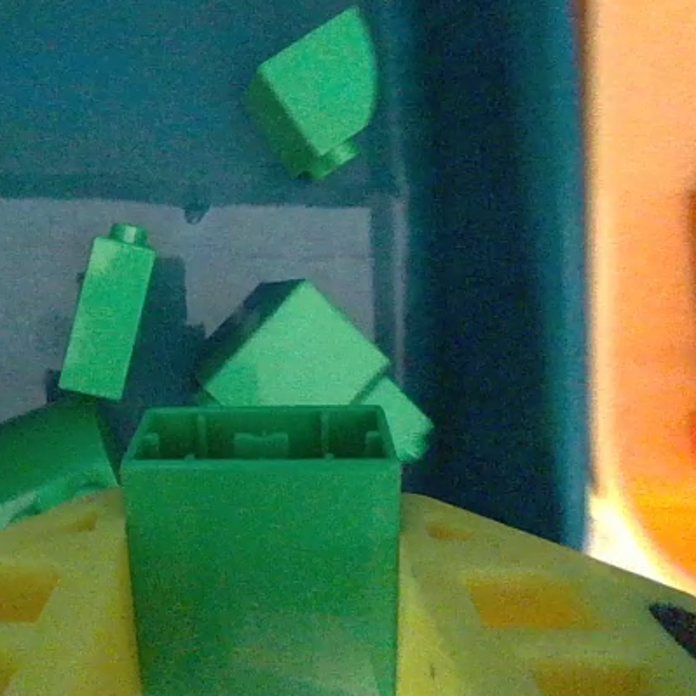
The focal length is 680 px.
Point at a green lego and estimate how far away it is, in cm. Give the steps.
Position in the image: (262, 510)
Opposite edges: (129, 552), (398, 552)
Size in the image = 398 − 129 = 269 px
Physical size ≈ 3.0 cm
Distance = focal length × physical size / size in the image = 680 × 3.0 / 269 = 7.6 cm
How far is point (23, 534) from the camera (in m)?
0.08
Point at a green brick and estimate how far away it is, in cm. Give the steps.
Position in the image: (119, 271)
Opposite edges: (90, 392), (129, 226)
Size in the image = √((129 − 90)² + (392 − 226)²) = 171 px
Physical size ≈ 4.2 cm
Distance = focal length × physical size / size in the image = 680 × 4.2 / 171 = 16.7 cm
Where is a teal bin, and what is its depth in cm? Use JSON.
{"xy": [25, 44], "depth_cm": 19.2}
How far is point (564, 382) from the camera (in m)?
0.15
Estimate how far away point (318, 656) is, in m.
0.08
